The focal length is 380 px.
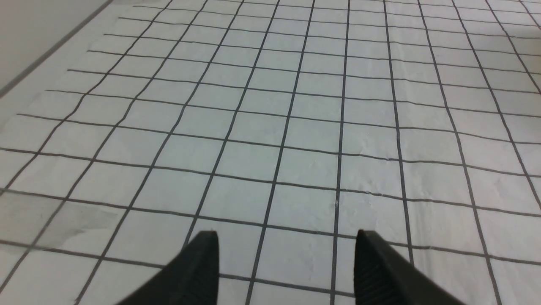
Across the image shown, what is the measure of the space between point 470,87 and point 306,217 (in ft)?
0.81

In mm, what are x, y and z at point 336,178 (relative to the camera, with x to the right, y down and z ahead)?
(50, 17, 300)

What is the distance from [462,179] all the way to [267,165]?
0.503ft

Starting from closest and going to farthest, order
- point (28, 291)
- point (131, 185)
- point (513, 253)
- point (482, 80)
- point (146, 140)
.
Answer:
point (28, 291) → point (513, 253) → point (131, 185) → point (146, 140) → point (482, 80)

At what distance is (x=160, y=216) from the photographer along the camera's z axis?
0.887 ft

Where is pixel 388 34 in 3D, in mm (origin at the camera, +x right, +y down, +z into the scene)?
(143, -152, 478)

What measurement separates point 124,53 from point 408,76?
317mm

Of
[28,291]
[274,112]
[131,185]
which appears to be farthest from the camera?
[274,112]

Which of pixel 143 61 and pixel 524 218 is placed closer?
pixel 524 218

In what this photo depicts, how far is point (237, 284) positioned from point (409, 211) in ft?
0.44

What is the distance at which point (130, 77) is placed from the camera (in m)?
0.40

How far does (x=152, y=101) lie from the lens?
37.1cm

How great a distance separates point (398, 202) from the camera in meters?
0.28

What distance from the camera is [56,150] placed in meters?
0.32

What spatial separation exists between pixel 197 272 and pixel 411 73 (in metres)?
0.38

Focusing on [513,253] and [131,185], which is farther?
[131,185]

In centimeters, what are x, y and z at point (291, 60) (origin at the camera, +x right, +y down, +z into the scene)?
(2.1, -10.9, 43.1)

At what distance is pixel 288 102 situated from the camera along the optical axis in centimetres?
37.3

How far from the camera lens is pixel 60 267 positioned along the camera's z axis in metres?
0.24

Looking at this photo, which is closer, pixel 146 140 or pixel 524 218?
pixel 524 218

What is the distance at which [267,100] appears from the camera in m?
0.37

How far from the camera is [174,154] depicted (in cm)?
31.6

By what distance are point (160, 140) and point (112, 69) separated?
0.14 metres
